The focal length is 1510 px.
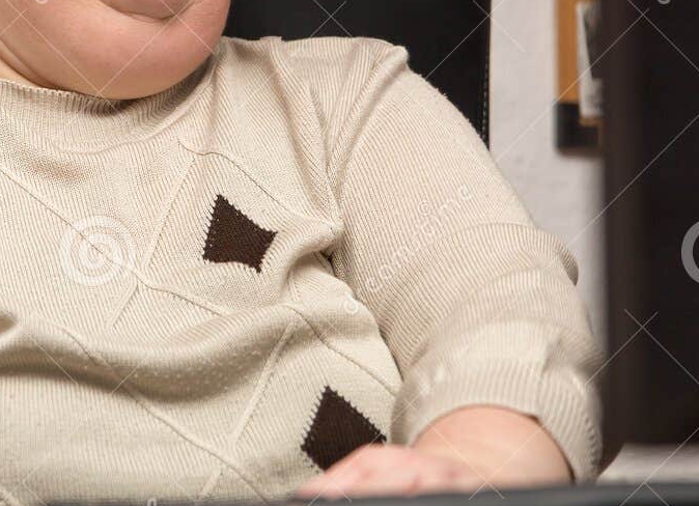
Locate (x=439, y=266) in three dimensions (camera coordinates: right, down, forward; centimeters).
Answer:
(5, 1, 94)

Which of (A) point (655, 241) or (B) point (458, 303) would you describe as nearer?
(A) point (655, 241)

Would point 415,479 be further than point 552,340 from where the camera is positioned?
No

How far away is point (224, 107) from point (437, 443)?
34 centimetres

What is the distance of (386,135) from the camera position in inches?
40.3

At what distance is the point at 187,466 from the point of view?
878mm

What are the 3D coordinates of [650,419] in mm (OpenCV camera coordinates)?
(55, 30, 283)

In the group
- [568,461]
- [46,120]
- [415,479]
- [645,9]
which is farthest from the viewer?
[46,120]

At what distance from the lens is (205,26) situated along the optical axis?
40.0 inches

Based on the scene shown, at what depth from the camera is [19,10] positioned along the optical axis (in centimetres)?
99

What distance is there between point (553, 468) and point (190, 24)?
1.29ft

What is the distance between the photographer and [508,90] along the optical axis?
194 centimetres

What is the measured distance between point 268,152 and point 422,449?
0.95ft

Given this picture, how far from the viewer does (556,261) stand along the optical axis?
0.95 metres

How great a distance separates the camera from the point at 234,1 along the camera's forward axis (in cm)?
117

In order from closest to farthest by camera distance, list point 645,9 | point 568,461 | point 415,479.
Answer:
point 645,9 < point 415,479 < point 568,461

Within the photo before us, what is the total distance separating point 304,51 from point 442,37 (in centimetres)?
16

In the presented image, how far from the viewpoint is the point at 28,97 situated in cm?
100

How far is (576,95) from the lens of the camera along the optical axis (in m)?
1.94

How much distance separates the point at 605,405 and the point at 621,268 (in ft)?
0.09

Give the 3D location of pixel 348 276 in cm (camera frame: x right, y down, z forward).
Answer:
(0, 2, 101)

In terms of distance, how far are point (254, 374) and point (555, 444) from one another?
0.66ft

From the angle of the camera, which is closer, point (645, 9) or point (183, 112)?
point (645, 9)
